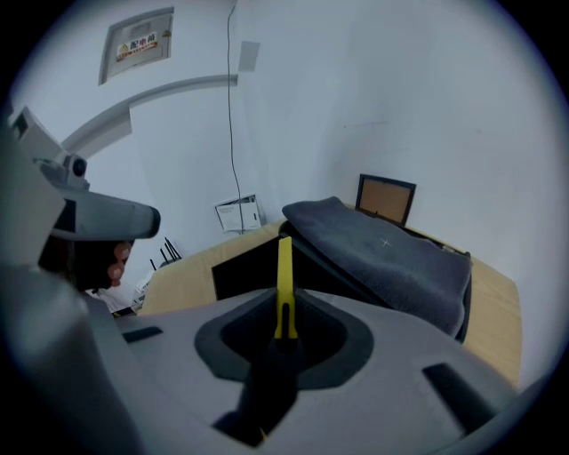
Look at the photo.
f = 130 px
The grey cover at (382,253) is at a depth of 12 centimetres.
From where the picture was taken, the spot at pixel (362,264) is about 11 centimetres away.
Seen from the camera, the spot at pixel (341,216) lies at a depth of 20 centimetres.
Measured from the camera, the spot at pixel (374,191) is 31 centimetres away.
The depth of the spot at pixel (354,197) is 39 centimetres.
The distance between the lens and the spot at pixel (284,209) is 21 centimetres.
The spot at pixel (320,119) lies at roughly 37 centimetres from the camera.
